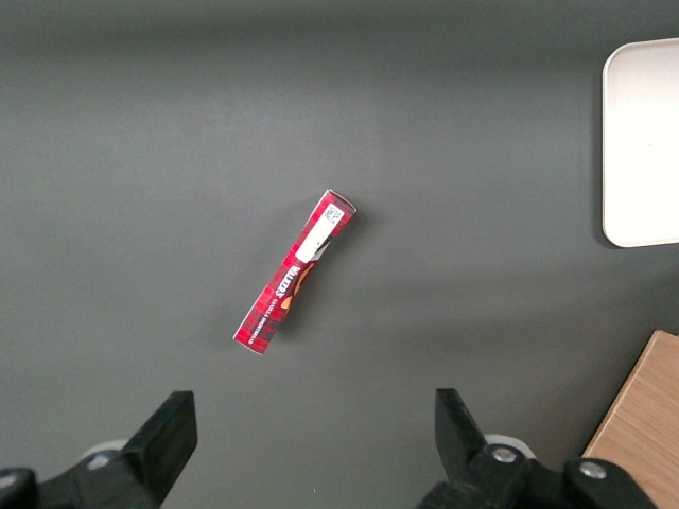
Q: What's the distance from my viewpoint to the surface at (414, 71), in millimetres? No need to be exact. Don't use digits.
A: five hundred twenty-two millimetres
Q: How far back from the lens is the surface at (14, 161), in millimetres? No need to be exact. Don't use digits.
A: five hundred forty-three millimetres
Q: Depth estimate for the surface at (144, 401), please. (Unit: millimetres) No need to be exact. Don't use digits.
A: six hundred ten millimetres
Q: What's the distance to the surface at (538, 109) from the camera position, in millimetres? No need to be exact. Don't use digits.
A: five hundred thirty-one millimetres
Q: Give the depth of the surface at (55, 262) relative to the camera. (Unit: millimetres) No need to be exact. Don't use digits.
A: five hundred sixty-three millimetres
